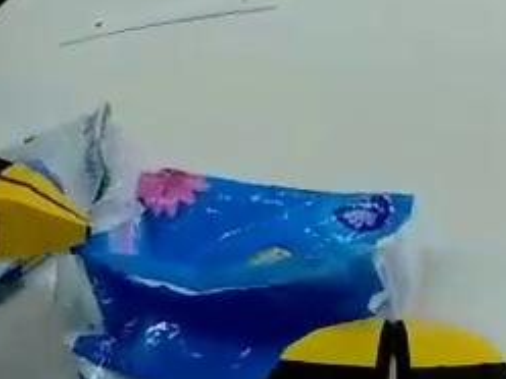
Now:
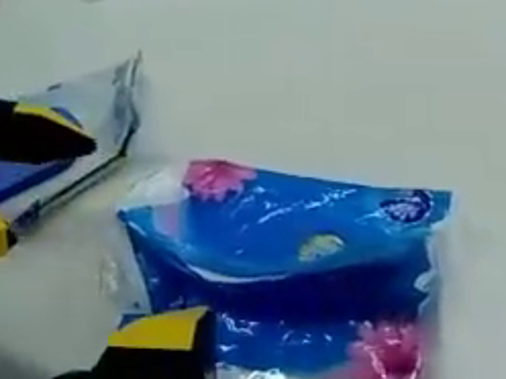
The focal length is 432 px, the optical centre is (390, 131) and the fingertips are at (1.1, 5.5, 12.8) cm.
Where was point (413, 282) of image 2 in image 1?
[366, 304]
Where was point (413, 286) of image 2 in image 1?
[366, 307]
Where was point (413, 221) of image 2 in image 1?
[369, 229]
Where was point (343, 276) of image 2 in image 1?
[292, 292]
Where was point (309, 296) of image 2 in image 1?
[260, 318]
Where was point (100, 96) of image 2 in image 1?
[73, 149]
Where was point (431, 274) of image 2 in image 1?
[384, 295]
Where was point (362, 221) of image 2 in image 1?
[313, 230]
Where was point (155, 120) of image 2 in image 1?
[125, 170]
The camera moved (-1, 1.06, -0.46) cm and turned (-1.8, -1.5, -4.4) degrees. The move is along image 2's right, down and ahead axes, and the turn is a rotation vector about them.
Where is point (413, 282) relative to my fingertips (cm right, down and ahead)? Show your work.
Match in image 1: (366, 304)
Lens distortion: too large to triangulate
Estimated depth: about 14.1 cm
Right of the camera: about 0.8 cm
Down from the camera: about 5.2 cm
From the fingertips = (right, down, depth) - fingertips = (0.8, 5.2, 14.1) - (1.1, 5.5, 12.8) = (-0.3, -0.3, 1.3) cm
Between the fingers? maybe
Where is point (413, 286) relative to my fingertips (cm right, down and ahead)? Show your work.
Match in image 1: (366, 307)
Lens distortion: too large to triangulate
Estimated depth: about 14.2 cm
Right of the camera: about 0.8 cm
Down from the camera: about 5.4 cm
From the fingertips = (right, down, depth) - fingertips = (0.8, 5.4, 14.2) - (1.1, 5.5, 12.8) = (-0.3, -0.1, 1.4) cm
Between the fingers? maybe
